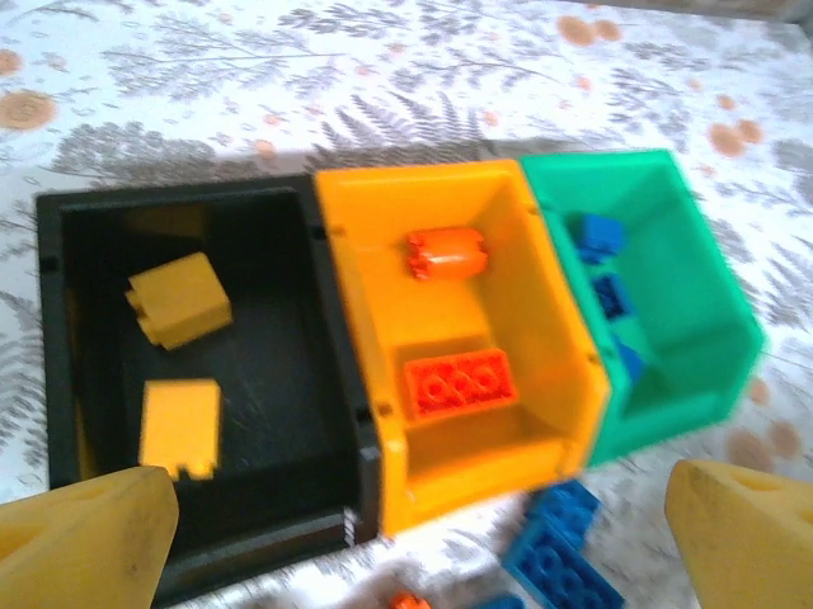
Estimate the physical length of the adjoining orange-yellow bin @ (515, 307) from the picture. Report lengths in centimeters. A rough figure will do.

18 cm.

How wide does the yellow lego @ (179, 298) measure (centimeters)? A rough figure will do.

4 cm.

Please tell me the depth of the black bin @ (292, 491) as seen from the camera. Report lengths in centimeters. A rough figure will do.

26 cm.

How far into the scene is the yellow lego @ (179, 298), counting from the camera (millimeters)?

252 mm.

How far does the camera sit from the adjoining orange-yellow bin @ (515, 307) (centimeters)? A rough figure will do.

30 cm.

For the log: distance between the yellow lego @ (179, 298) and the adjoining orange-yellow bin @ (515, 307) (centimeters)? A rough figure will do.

19 cm.

